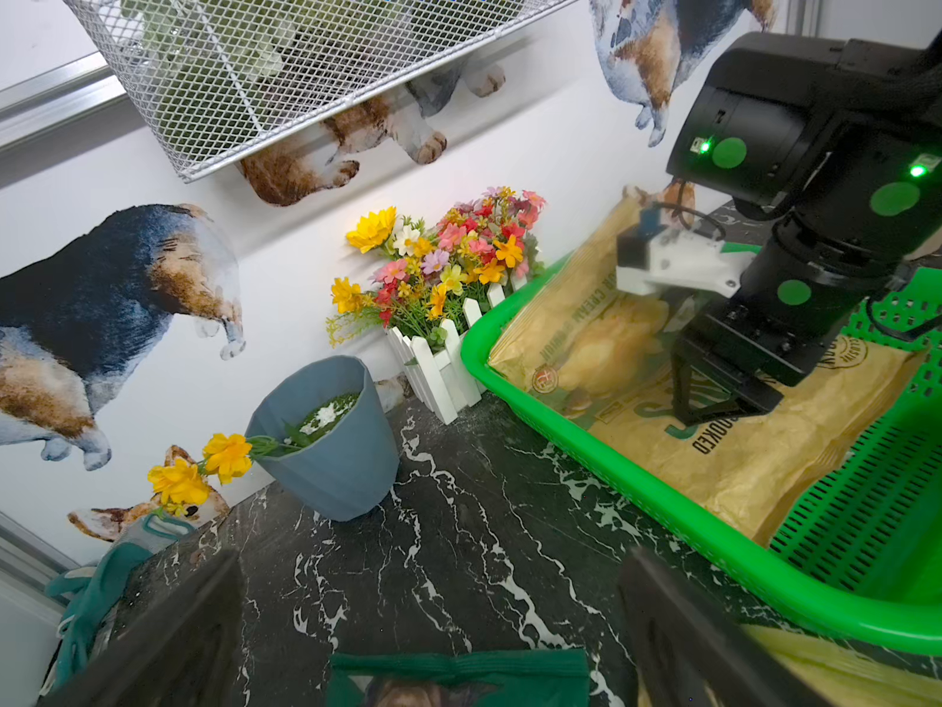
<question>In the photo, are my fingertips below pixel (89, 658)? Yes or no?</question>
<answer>no</answer>
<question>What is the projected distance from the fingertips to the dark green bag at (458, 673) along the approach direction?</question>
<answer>~8.4 centimeters</answer>
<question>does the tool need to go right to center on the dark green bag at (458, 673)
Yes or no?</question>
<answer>yes</answer>
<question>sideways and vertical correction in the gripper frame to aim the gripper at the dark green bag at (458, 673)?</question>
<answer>1.5 centimeters to the right, then 22.2 centimeters down</answer>
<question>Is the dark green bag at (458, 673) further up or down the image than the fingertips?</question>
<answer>down</answer>
